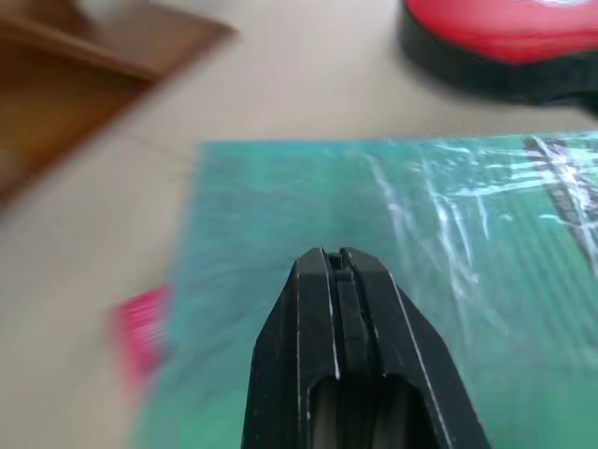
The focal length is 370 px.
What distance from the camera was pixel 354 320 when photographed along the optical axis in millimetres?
65

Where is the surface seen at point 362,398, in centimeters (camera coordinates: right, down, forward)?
(1.1, 2.8, 5.8)

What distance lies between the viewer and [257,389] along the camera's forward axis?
5.7cm

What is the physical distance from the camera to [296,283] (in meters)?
0.072

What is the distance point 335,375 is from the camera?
56mm

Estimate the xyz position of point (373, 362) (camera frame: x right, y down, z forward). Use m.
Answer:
(0.013, 0.022, 0.059)

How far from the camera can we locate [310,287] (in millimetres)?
71

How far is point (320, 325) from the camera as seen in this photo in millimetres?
63

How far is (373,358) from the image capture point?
60 millimetres

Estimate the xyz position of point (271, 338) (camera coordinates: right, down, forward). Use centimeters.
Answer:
(-0.4, 2.0, 6.5)

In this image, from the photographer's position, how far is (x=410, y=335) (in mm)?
63

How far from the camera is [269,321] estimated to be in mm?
69

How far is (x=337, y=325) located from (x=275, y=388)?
0.049 ft
